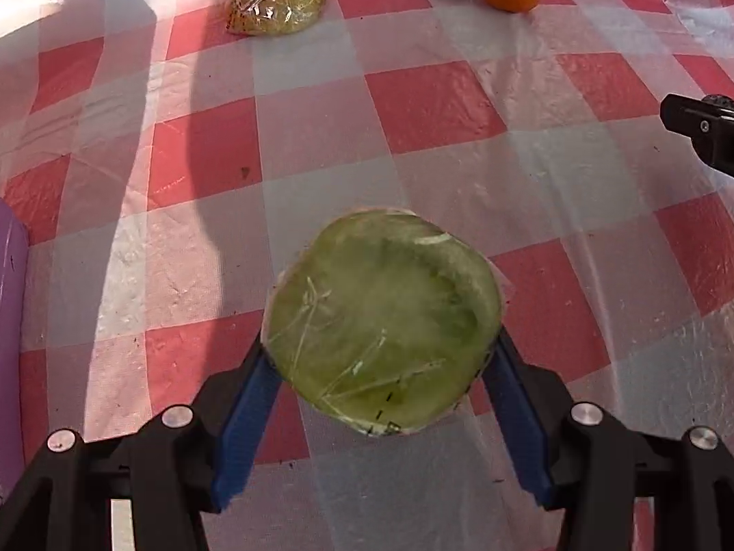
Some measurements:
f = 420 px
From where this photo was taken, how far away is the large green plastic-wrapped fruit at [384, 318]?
10.3 cm

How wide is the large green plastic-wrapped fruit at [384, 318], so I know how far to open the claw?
5.5 cm

